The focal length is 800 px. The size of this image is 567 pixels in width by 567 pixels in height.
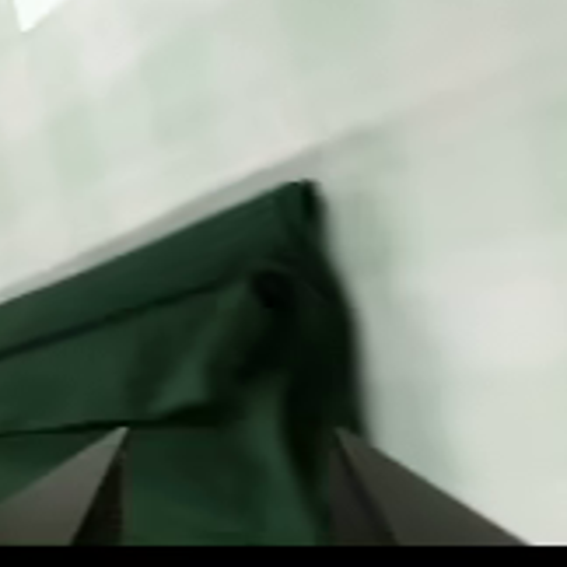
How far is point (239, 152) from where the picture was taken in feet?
1.066

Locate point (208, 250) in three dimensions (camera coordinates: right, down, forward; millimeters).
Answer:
(-31, -14, 330)

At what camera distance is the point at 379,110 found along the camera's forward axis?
28.1cm

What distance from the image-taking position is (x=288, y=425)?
314 mm

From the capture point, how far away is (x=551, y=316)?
25.7cm

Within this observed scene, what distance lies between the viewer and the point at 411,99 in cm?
27.2

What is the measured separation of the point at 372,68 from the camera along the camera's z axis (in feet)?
0.914

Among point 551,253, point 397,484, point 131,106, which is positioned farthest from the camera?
point 131,106

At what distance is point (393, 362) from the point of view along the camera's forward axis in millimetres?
297

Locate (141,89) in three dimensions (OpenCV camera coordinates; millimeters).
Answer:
(-63, -86, 353)

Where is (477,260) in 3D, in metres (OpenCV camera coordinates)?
(0.063, -0.007, 0.269)

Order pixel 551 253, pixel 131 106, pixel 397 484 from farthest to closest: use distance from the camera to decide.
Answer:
pixel 131 106, pixel 551 253, pixel 397 484

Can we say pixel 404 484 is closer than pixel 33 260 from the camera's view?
Yes

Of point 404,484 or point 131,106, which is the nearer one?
point 404,484

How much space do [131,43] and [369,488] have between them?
0.255 metres

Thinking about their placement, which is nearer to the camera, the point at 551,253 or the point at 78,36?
the point at 551,253

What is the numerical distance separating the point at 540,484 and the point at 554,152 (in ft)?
0.351

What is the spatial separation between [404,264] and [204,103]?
11.0 cm

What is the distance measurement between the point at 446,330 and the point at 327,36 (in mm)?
112

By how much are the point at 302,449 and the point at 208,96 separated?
0.486 feet

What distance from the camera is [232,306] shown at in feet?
1.040

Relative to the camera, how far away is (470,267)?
0.272 metres

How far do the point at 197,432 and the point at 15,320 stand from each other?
144mm
